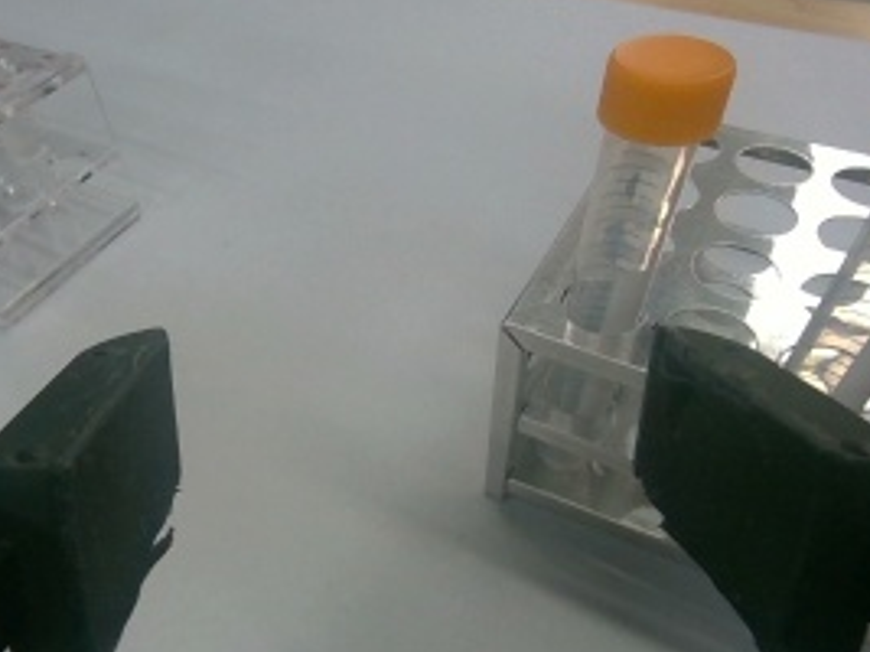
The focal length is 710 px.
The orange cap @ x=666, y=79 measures 0.8 inches across.
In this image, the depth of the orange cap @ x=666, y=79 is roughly 4.5 inches.
